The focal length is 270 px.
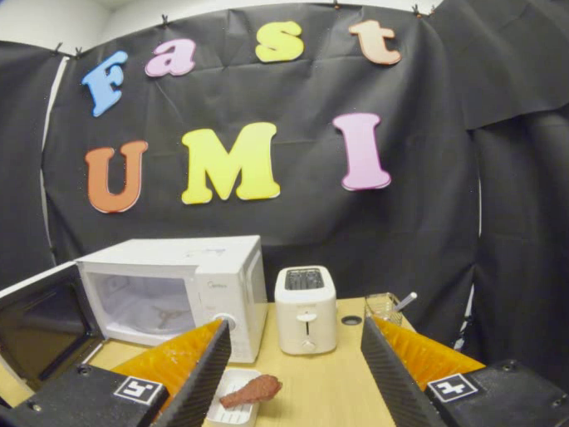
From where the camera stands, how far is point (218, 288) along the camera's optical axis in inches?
16.09

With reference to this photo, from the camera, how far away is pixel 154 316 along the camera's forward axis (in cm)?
54.5

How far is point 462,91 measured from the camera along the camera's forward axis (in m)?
0.721

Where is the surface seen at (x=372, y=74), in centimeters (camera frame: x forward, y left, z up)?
(82.4, -32.6, 58.9)

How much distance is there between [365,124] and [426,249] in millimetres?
530

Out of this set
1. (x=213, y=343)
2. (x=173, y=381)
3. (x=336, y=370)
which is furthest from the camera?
(x=336, y=370)

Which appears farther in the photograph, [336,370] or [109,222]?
[109,222]

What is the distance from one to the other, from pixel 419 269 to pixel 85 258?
38.92 inches

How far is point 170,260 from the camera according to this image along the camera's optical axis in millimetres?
481

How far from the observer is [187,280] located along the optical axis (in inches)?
17.48

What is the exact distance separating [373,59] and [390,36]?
0.626 feet

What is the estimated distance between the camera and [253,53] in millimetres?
864

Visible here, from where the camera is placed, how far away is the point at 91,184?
0.841m

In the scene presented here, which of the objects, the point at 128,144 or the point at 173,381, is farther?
the point at 128,144

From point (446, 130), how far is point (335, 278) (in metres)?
0.719

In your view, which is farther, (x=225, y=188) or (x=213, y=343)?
(x=225, y=188)

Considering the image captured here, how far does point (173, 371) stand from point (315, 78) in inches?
39.74

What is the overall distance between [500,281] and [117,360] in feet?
3.556

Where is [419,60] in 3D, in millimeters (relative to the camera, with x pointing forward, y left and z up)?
(770, -520, 680)

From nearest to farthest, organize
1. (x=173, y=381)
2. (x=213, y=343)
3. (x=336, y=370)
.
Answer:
(x=173, y=381) < (x=213, y=343) < (x=336, y=370)

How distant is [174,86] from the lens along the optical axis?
0.874 m

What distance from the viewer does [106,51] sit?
2.600ft

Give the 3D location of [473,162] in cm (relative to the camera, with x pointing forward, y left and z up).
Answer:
(75.5, -67.3, 21.0)
